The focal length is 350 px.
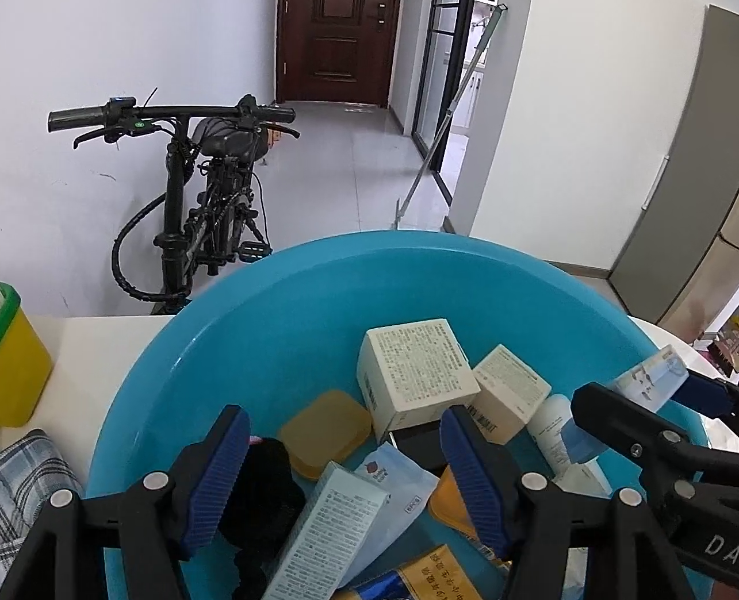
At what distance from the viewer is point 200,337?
0.528 feet

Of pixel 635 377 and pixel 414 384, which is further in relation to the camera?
pixel 414 384

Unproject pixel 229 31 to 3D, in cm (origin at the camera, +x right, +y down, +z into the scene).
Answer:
(-78.4, -160.7, 151.5)

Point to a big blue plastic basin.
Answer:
(255, 344)

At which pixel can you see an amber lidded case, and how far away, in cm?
(329, 433), 21.0 cm

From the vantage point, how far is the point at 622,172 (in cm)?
125.8

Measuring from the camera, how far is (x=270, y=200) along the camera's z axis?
6.092ft

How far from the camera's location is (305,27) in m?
2.770

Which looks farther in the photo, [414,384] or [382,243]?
[382,243]

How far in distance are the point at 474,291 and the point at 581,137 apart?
54.90 inches

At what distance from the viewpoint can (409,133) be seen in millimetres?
2875

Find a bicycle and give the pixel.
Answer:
(197, 200)

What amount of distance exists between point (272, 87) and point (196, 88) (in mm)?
2128

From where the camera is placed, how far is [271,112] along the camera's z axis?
0.616m

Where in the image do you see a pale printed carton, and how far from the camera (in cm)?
(324, 539), 12.9 cm

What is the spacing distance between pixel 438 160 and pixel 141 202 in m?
1.904

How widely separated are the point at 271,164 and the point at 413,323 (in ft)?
7.514

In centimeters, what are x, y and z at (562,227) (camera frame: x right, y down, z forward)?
(93.4, -35.7, 150.1)

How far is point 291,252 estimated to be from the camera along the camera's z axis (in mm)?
215

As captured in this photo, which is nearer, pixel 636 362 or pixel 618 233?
pixel 636 362

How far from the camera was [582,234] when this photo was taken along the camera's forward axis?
5.005ft
